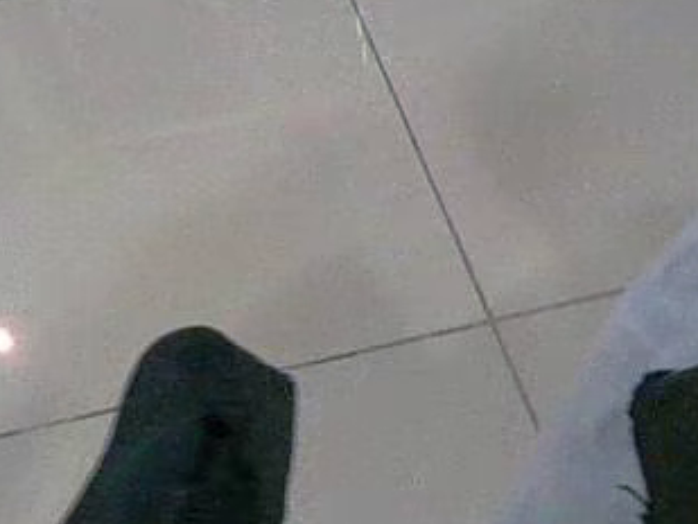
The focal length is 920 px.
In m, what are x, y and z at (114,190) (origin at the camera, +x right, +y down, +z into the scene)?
(-0.210, -0.063, 0.833)

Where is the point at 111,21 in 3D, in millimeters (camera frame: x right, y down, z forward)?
(-249, -253, 987)

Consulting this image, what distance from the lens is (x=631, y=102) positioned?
0.84m

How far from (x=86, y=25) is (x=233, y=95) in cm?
20.6

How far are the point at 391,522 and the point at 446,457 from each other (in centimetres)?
6.4

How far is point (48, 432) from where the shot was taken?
679 mm

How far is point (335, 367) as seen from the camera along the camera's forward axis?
0.69 m

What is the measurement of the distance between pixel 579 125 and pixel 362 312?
0.920 feet

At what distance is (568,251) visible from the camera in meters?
0.74

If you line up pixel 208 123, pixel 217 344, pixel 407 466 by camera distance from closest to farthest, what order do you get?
pixel 217 344, pixel 407 466, pixel 208 123

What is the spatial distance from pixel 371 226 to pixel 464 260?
3.40 inches

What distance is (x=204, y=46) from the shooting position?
94.6 centimetres

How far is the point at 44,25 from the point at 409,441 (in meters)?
0.63

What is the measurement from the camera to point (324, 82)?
0.90 m

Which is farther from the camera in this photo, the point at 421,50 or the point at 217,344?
the point at 421,50

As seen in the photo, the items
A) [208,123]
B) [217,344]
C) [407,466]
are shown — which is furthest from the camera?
[208,123]

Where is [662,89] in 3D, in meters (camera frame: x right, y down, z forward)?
(0.295, -0.161, 0.847)

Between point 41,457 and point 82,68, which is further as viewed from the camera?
point 82,68

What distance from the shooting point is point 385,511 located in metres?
0.60

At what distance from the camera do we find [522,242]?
753mm

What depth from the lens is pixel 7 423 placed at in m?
0.69

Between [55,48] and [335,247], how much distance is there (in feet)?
1.34

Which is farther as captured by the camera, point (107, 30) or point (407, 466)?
point (107, 30)
